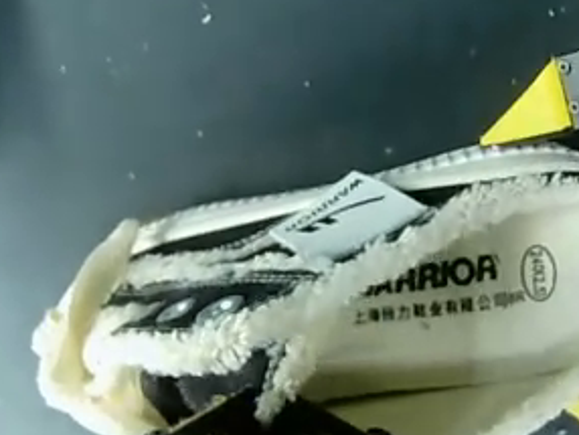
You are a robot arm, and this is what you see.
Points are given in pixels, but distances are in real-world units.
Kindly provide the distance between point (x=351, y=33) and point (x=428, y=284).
0.095 m
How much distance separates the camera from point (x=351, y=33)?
0.150 m
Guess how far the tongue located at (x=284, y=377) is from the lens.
0.102 m
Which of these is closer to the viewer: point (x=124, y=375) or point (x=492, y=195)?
point (x=492, y=195)
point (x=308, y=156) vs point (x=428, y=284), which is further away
point (x=308, y=156)
